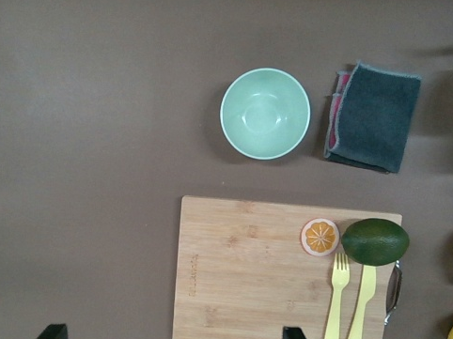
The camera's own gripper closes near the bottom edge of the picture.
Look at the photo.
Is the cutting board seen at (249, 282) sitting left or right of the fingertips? right
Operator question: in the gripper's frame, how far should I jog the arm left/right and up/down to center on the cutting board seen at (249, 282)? right by 8.7 centimeters, down by 10.8 centimeters
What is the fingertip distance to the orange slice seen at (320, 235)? about 42.4 centimeters
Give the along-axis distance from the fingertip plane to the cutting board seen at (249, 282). about 38.8 centimeters
